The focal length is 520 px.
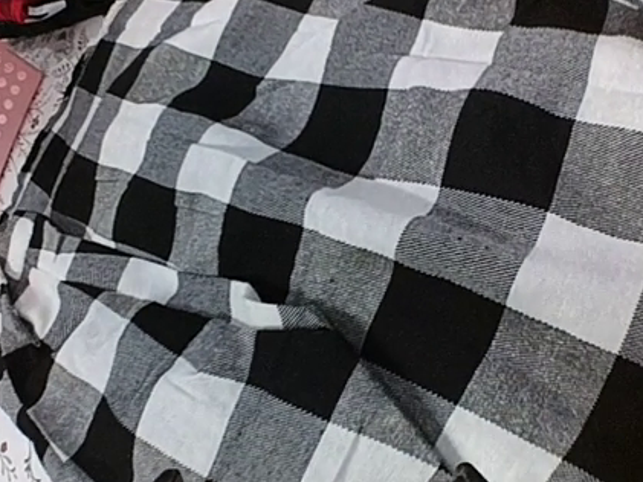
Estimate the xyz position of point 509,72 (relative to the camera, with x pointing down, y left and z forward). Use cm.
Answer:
(-6.4, -7.2, 18.4)

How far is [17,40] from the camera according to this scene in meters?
0.507

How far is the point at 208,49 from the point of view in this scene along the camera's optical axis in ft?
0.862

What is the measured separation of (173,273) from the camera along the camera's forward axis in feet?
0.780

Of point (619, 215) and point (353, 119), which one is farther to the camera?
point (353, 119)

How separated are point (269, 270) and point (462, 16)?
13.3 centimetres

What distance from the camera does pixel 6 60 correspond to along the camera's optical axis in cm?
38.6

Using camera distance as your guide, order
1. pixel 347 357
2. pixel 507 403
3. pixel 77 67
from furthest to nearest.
pixel 77 67 → pixel 347 357 → pixel 507 403

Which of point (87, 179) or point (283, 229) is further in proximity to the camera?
point (87, 179)

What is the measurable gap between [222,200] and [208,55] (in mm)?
99

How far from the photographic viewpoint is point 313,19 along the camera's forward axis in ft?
0.802

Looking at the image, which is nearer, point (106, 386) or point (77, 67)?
point (106, 386)

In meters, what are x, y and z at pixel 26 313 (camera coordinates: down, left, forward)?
(0.046, 0.180, 0.282)

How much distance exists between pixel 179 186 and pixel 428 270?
12.4cm

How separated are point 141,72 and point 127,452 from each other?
202 millimetres

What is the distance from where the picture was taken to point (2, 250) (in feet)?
1.029

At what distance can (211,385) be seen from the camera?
0.193 m

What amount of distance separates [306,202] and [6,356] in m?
0.226

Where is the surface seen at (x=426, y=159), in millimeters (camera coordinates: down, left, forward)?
(-30, -39, 186)

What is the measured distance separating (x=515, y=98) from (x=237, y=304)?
0.133 m

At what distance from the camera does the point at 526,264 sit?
6.10 inches

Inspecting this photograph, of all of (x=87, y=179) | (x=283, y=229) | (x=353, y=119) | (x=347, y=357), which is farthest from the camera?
(x=87, y=179)

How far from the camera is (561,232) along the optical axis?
157 millimetres
